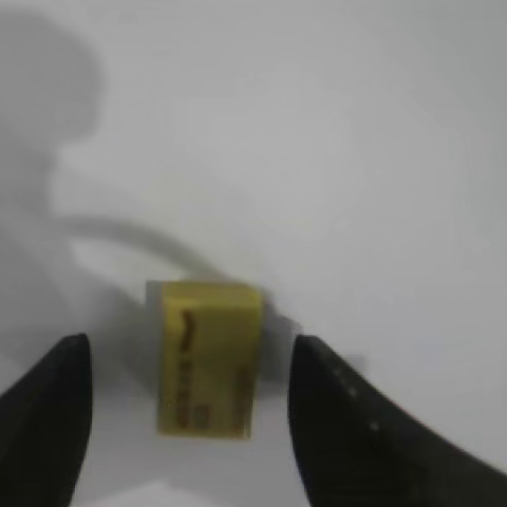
(1) Tell me the sideways offset of the eraser relative to the end effector. Report lengths in cm. Number only. Count right as positive.
Solution: 0.3
(2) Along the hand's up/down axis, how far is the eraser from the gripper's pointing line? Report lengths in cm. Number only. Count down as positive.
Solution: -1.2
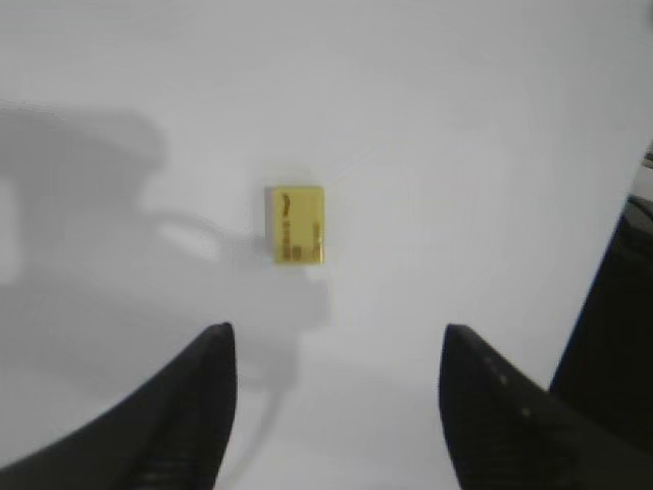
(3) Tell me the sideways offset of the eraser relative to the end effector. Report lengths in cm. Number only. Count right as positive.
Solution: -1.5
(4) Along the hand's up/down axis, how far is the eraser from the gripper's pointing line? Report lengths in cm. Number only. Use signs: + is down.
Solution: -0.3
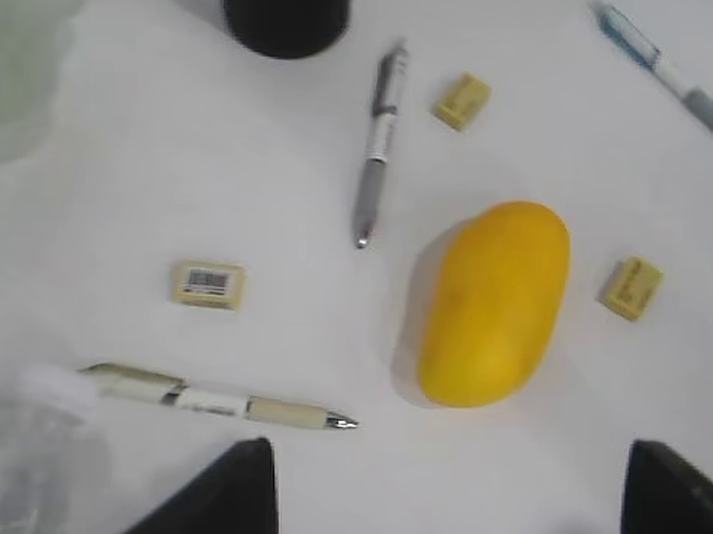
(5) Tell me the sideways offset of the mango relative to the end effector. Report lengths in cm. Number only. Count right as positive.
Solution: 2.5
